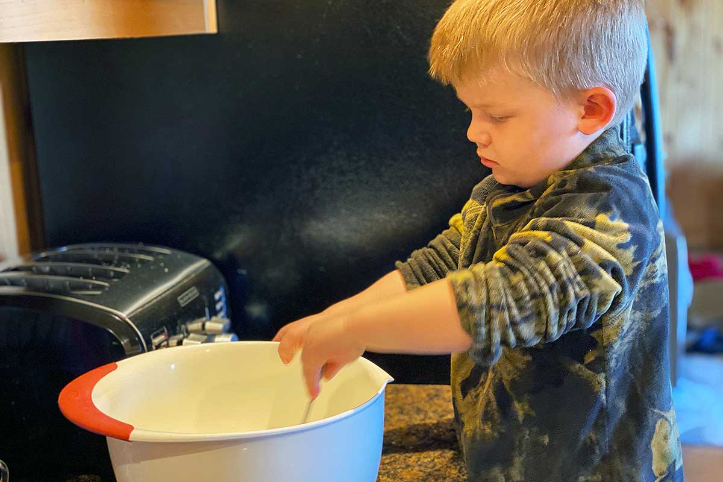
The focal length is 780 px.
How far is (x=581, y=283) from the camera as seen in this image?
599mm

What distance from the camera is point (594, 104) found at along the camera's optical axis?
672mm

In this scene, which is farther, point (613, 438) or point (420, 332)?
point (613, 438)

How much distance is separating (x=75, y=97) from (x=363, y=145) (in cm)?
43

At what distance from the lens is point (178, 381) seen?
81 centimetres

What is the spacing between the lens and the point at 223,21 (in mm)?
1042

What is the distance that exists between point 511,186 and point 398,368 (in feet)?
1.44

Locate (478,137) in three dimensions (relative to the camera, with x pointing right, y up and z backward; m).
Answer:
(0.10, 0.09, -0.69)

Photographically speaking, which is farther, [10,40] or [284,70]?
[284,70]

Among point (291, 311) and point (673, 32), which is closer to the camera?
point (291, 311)

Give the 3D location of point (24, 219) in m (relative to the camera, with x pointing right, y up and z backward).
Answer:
(-0.53, 0.03, -1.22)

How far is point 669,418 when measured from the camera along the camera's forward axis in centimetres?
73

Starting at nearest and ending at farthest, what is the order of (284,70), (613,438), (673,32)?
(613,438) < (284,70) < (673,32)

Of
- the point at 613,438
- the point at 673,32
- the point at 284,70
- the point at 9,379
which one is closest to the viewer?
the point at 613,438

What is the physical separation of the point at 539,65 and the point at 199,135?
22.9 inches

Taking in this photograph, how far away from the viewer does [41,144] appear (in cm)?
115

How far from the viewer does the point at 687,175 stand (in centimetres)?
344

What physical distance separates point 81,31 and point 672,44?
3.03 meters

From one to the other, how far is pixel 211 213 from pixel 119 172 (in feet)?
0.50

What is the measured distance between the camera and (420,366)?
1101 millimetres

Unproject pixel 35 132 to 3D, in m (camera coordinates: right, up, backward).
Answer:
(-0.48, 0.16, -1.14)

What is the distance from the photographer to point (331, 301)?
111 centimetres

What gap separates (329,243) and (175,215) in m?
0.23
